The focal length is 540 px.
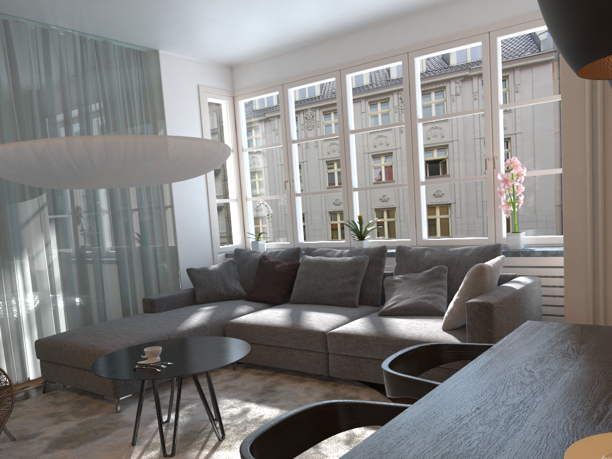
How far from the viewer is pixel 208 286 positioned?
15.9ft

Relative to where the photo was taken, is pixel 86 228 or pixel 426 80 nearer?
pixel 86 228

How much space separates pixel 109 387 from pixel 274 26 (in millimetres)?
3225

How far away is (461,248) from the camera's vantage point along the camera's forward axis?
3.93 meters

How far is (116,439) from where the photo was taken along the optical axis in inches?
115

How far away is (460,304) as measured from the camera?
3164mm

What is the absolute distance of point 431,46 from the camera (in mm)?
4568

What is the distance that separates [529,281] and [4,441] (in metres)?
3.35

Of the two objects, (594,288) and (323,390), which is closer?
(594,288)

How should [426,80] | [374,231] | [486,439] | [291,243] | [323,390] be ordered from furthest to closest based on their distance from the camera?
[374,231], [426,80], [291,243], [323,390], [486,439]

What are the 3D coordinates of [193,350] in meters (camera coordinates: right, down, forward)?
(-0.63, 0.68, 2.99)

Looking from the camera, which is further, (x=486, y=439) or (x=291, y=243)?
(x=291, y=243)

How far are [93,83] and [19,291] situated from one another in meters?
1.82

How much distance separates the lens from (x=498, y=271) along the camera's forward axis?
3307 mm

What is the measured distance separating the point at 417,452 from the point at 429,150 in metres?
62.1

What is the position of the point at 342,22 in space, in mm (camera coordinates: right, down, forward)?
(315, -1773, 4785)

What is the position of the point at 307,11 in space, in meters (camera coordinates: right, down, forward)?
(0.01, -1.74, 4.48)

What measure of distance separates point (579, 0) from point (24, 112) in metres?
4.21

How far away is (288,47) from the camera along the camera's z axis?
5409 millimetres

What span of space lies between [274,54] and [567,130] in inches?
129

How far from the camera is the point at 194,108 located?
551cm

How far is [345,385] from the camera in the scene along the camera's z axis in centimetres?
359

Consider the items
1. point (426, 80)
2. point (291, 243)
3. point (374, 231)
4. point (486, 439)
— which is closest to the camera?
point (486, 439)
